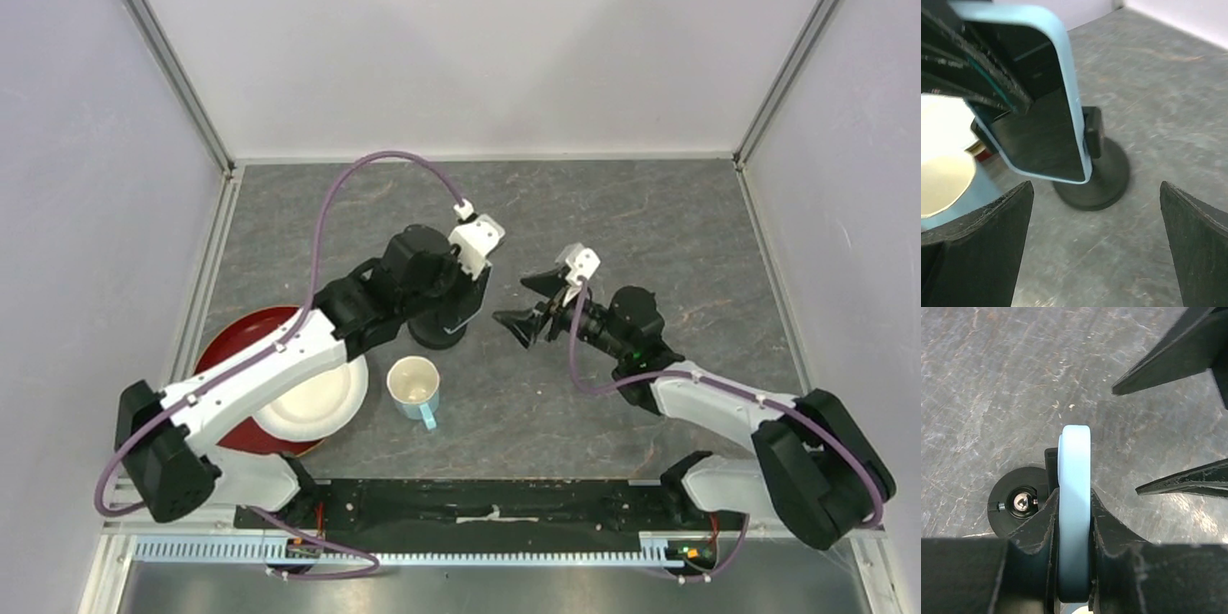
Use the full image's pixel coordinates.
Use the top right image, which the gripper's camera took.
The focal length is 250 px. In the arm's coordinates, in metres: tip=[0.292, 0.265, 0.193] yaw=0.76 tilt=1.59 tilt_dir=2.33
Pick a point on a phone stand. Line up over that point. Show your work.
Phone stand: at (1098, 176)
Spot straight below the gripper: (1112, 277)
Error right in the image: about -0.013 m
Error up in the image: about 0.124 m
Image right, in the arm's axes = (cos(yaw), sin(yaw)) = (cos(0.76), sin(0.76)) = (0.725, 0.689)
Image up, in the arm's axes = (-sin(yaw), cos(yaw)) = (-0.689, 0.725)
Move = error right * image right + error up * image up = -0.013 * (0.725, 0.689) + 0.124 * (-0.689, 0.725) = (-0.095, 0.081) m
Goal = tip + move = (0.292, 0.265) + (-0.095, 0.081) = (0.197, 0.346) m
Distance to move = sqrt((-0.095)^2 + 0.081^2) = 0.125 m
Lined up already (within 0.02 m)? 0.125 >= 0.02, so no
